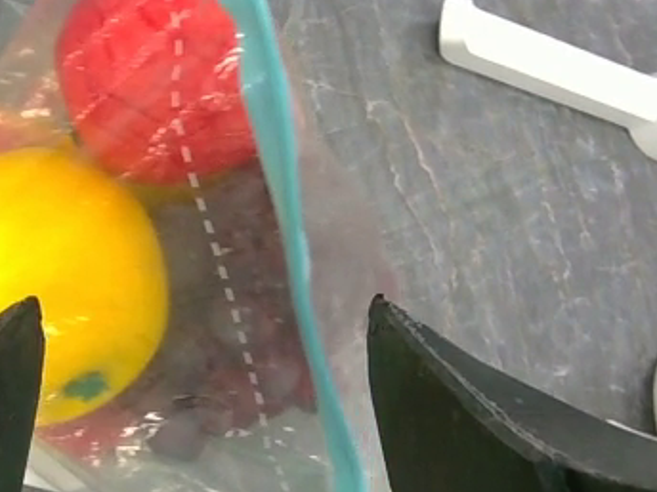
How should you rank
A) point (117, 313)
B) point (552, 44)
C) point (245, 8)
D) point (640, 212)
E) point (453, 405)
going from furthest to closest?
1. point (640, 212)
2. point (552, 44)
3. point (117, 313)
4. point (245, 8)
5. point (453, 405)

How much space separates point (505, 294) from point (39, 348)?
34.4cm

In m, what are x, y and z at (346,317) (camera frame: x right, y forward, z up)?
(0.008, 0.389, -0.036)

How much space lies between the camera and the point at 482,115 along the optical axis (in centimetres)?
46.3

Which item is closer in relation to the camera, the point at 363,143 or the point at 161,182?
the point at 161,182

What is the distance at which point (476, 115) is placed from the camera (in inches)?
18.13

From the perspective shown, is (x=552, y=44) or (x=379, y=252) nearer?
(x=379, y=252)

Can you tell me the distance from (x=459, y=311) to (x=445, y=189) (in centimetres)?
7.0

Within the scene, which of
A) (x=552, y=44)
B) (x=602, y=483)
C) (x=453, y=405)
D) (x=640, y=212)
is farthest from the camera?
(x=640, y=212)

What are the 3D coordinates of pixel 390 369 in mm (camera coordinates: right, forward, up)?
(10, 133, -21)

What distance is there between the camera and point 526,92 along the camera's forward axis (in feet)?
1.58

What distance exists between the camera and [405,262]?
420 mm

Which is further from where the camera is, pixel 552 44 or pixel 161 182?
pixel 552 44

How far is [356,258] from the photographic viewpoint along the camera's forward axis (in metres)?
0.40

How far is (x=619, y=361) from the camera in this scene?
1.572 feet

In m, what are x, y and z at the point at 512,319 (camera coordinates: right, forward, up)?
(0.103, 0.447, -0.041)

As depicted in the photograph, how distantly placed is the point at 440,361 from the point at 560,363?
36.7cm

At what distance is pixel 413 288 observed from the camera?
1.375 feet

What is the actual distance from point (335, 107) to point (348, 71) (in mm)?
25

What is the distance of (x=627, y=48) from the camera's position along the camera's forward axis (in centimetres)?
53.1

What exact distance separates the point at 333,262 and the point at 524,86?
177 millimetres

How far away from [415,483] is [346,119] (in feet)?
1.04

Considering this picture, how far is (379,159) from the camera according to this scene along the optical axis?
0.42 m
